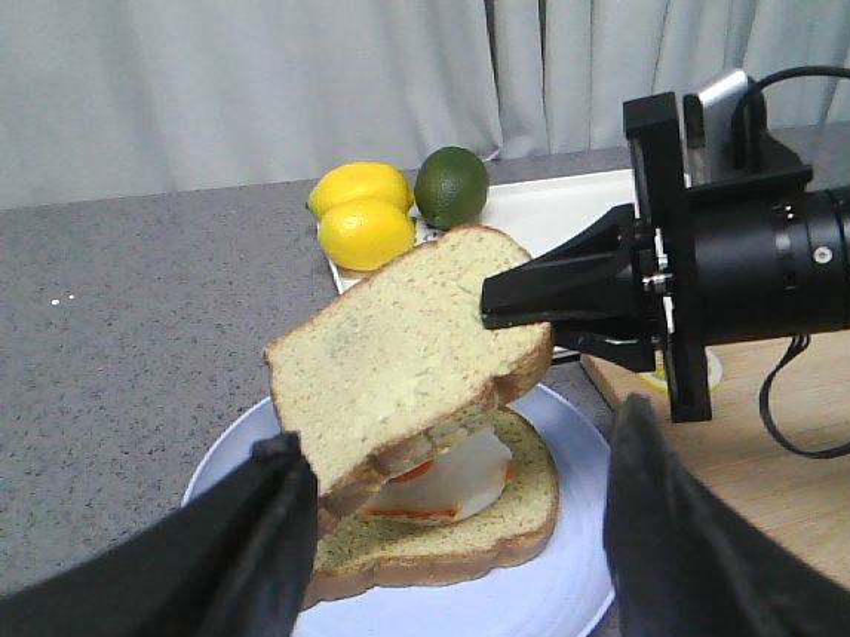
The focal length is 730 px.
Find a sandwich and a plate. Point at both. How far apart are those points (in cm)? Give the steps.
Sandwich: pixel (393, 385), depth ≈ 31.7 cm
Plate: pixel (496, 630), depth ≈ 34.0 cm
Difference in the image plane ≈ 12.4 cm
Depth difference = 34.0 − 31.7 = 2.3 cm
Total distance = √(difference in the image plane² + depth difference²) = √(12.4² + 2.3²) = 12.6 cm
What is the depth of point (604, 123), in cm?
81.6
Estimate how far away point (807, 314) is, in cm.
26.6
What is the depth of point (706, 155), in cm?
31.8
